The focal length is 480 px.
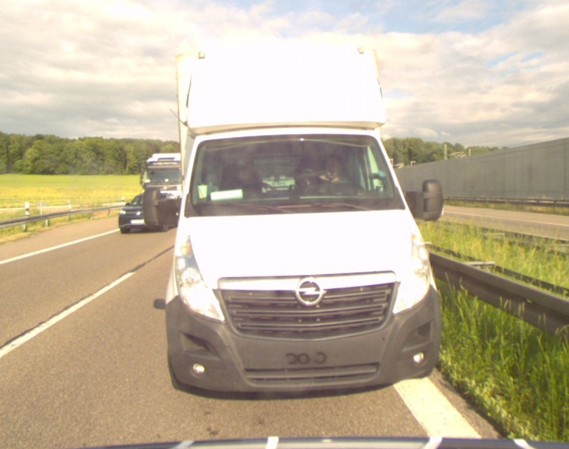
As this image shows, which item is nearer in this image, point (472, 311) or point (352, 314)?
point (352, 314)

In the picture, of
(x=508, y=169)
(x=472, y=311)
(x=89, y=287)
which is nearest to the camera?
(x=472, y=311)

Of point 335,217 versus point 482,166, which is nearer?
point 335,217

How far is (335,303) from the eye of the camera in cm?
305

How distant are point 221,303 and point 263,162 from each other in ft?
5.76

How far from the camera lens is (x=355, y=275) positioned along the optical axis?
318 cm

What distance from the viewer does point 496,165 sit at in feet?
169

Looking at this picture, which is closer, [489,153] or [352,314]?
[352,314]

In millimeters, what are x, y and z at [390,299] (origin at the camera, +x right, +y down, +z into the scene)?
(669, 476, 3130)

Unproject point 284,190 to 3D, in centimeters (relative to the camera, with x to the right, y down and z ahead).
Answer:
(-1, -38, 530)

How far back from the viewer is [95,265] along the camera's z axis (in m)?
11.6

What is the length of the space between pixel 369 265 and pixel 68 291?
6900 mm

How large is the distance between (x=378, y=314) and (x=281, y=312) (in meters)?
0.63

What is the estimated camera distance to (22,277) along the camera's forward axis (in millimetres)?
10394

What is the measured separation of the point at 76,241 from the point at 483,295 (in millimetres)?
16280

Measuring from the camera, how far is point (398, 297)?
3.16 meters

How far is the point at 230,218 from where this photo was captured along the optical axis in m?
3.92

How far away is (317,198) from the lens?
4942 millimetres

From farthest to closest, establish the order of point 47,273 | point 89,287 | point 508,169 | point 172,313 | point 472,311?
point 508,169
point 47,273
point 89,287
point 472,311
point 172,313

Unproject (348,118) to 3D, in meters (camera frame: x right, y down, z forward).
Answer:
(0.57, -0.96, 4.29)

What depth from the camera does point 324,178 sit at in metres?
4.87

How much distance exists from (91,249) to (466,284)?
1305cm

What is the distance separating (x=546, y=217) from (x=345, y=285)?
2830cm
